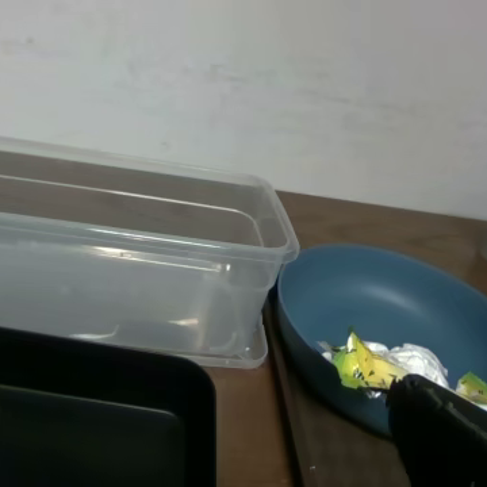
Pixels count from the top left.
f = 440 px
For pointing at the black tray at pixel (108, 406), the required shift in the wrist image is down.
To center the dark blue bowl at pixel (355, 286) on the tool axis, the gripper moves 6.1 inches to the right and 5.8 inches down.
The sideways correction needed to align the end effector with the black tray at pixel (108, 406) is 2.0 inches to the left.
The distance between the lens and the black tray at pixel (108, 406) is 11.0 inches.
